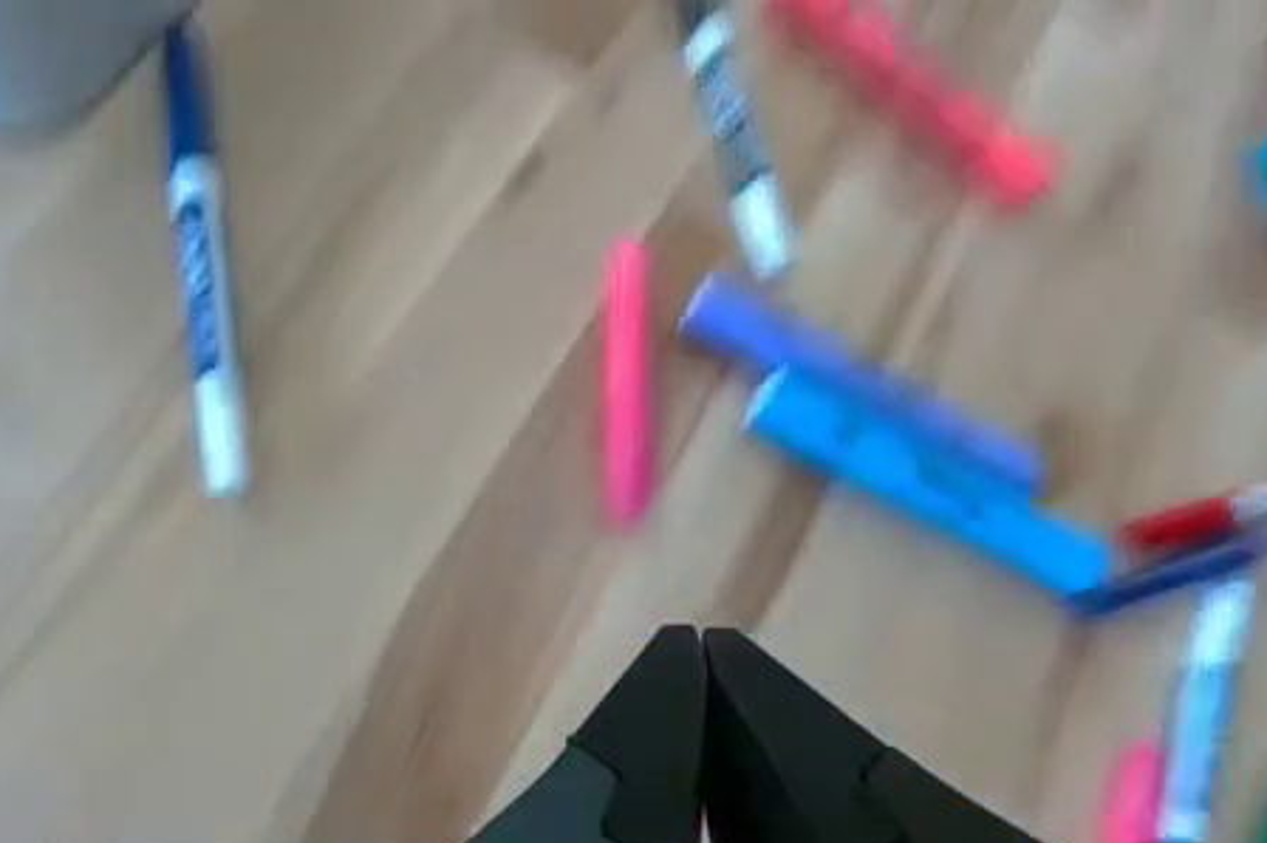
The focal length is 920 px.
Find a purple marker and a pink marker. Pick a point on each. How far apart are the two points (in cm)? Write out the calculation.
Purple marker: at (731, 323), depth ≈ 27.0 cm
Pink marker: at (626, 278), depth ≈ 27.4 cm
Offset across the image ≈ 3.4 cm
Depth offset = 27.4 - 27.0 = 0.4 cm
Straight-line distance = √(offset across the image² + depth offset²) = √(3.4² + 0.4²) = 3.4 cm
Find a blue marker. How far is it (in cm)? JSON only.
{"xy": [199, 213], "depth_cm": 23.9}
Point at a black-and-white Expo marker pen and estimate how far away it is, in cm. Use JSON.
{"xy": [756, 207], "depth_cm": 29.4}
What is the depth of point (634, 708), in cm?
8.2
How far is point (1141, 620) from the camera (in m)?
0.294
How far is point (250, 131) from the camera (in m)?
0.259
